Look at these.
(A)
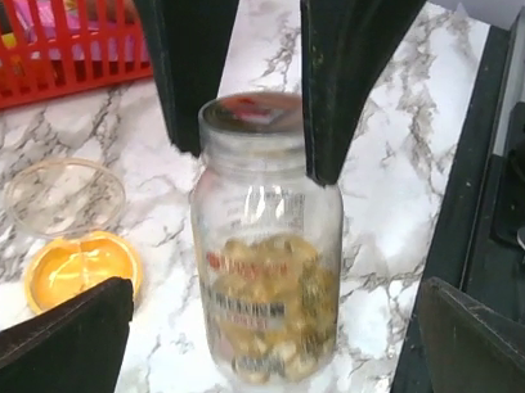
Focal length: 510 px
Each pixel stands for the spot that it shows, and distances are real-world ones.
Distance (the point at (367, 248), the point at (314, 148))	11.3 in
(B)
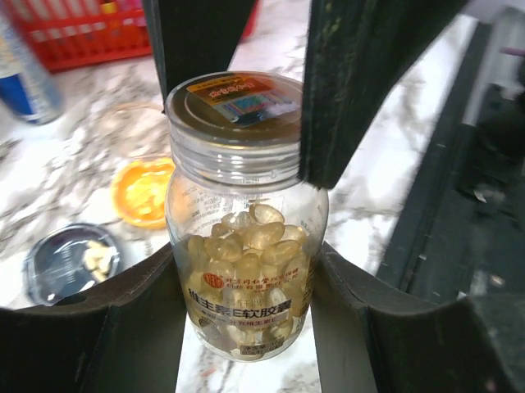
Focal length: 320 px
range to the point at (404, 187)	14.1 in
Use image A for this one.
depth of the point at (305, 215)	5.7 in
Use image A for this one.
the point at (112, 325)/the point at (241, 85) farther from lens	The point at (241, 85)
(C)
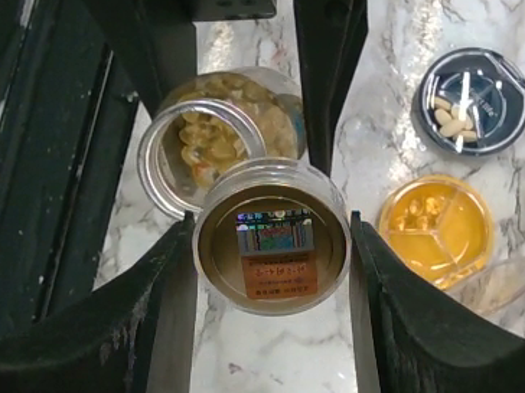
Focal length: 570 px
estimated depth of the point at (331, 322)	3.3 in
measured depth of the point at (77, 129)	16.5 in
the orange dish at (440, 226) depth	14.8 in
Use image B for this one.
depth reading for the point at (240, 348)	4.3 in
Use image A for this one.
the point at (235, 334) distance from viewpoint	6.4 in
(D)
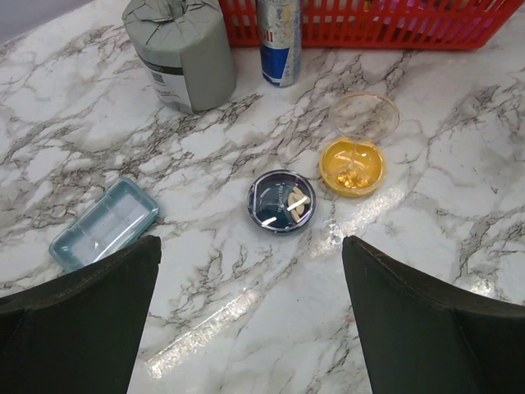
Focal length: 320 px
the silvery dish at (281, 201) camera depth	14.0 in
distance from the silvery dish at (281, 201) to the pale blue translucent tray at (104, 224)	8.0 in
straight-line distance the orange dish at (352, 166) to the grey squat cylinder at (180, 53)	8.8 in
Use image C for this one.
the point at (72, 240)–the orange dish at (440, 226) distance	10.2 in
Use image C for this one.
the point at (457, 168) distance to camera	15.2 in
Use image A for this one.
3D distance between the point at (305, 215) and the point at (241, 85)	15.1 in
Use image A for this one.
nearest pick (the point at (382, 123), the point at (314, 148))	The point at (314, 148)
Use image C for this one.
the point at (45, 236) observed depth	16.4 in
